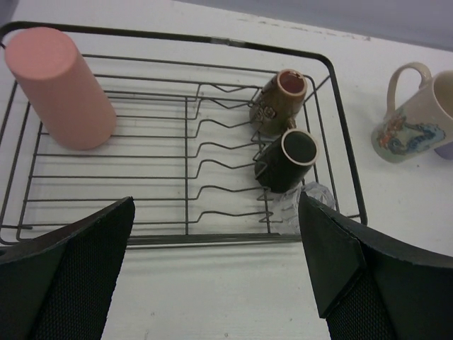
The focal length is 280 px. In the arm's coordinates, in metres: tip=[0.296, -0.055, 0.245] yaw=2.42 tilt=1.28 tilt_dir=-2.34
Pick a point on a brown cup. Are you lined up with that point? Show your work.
Brown cup: pixel (279, 98)
Where the gripper would land, going straight down: (189, 265)
Error right in the picture ≈ 0.095 m
Error up in the picture ≈ 0.192 m
Picture right, in the arm's axes = (cos(yaw), sin(yaw)) = (cos(2.42), sin(2.42)) = (-0.751, 0.661)
Picture up, in the arm's axes = (-sin(yaw), cos(yaw)) = (-0.661, -0.751)
Move = error right · picture right + error up · picture up = 0.095 · (-0.751, 0.661) + 0.192 · (-0.661, -0.751) = (-0.198, -0.081) m
New position = tip + move = (0.296, -0.055) + (-0.198, -0.081) = (0.098, -0.136) m
Length of the move = √((-0.198)² + (-0.081)²) = 0.214 m
Lined up (within 0.02 m)? 0.214 ≥ 0.02, so no
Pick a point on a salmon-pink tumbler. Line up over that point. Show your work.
Salmon-pink tumbler: pixel (60, 89)
Where the gripper would land, going straight down: (189, 265)
Error right in the picture ≈ -0.141 m
Error up in the picture ≈ 0.141 m
Picture right, in the arm's axes = (cos(yaw), sin(yaw)) = (cos(2.42), sin(2.42)) = (-0.751, 0.661)
Picture up, in the arm's axes = (-sin(yaw), cos(yaw)) = (-0.661, -0.751)
Move = error right · picture right + error up · picture up = -0.141 · (-0.751, 0.661) + 0.141 · (-0.661, -0.751) = (0.013, -0.199) m
New position = tip + move = (0.296, -0.055) + (0.013, -0.199) = (0.309, -0.254) m
Length of the move = √(0.013² + (-0.199)²) = 0.199 m
Lined up already (within 0.02 m)? 0.199 ≥ 0.02, so no
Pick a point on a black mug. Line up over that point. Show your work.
Black mug: pixel (287, 160)
Where the gripper would land, going straight down: (189, 265)
Error right in the picture ≈ 0.099 m
Error up in the picture ≈ 0.107 m
Picture right, in the arm's axes = (cos(yaw), sin(yaw)) = (cos(2.42), sin(2.42)) = (-0.751, 0.661)
Picture up, in the arm's axes = (-sin(yaw), cos(yaw)) = (-0.661, -0.751)
Move = error right · picture right + error up · picture up = 0.099 · (-0.751, 0.661) + 0.107 · (-0.661, -0.751) = (-0.145, -0.015) m
New position = tip + move = (0.296, -0.055) + (-0.145, -0.015) = (0.151, -0.070) m
Length of the move = √((-0.145)² + (-0.015)²) = 0.146 m
Lined up already (within 0.02 m)? 0.146 ≥ 0.02, so no
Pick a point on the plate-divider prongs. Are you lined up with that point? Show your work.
Plate-divider prongs: pixel (229, 147)
Where the gripper would land, going straight down: (189, 265)
Error right in the picture ≈ 0.049 m
Error up in the picture ≈ 0.173 m
Picture right, in the arm's axes = (cos(yaw), sin(yaw)) = (cos(2.42), sin(2.42)) = (-0.751, 0.661)
Picture up, in the arm's axes = (-sin(yaw), cos(yaw)) = (-0.661, -0.751)
Move = error right · picture right + error up · picture up = 0.049 · (-0.751, 0.661) + 0.173 · (-0.661, -0.751) = (-0.151, -0.098) m
New position = tip + move = (0.296, -0.055) + (-0.151, -0.098) = (0.145, -0.153) m
Length of the move = √((-0.151)² + (-0.098)²) = 0.180 m
Lined up (within 0.02 m)? 0.180 ≥ 0.02, so no
